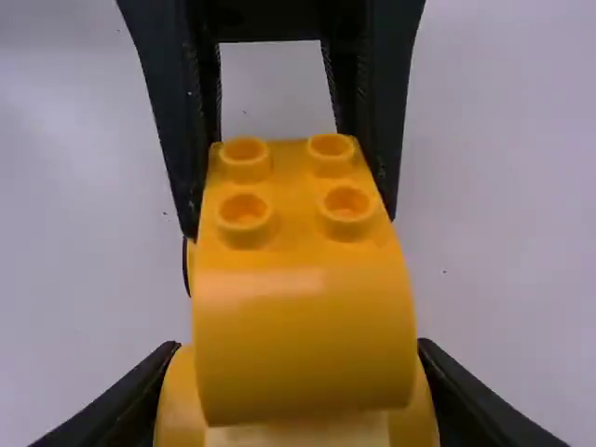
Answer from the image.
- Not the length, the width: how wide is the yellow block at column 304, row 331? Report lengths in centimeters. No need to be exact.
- ~3 cm
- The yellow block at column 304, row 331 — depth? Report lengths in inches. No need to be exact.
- ~2 in
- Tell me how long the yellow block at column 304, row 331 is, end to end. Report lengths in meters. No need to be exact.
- ~0.05 m
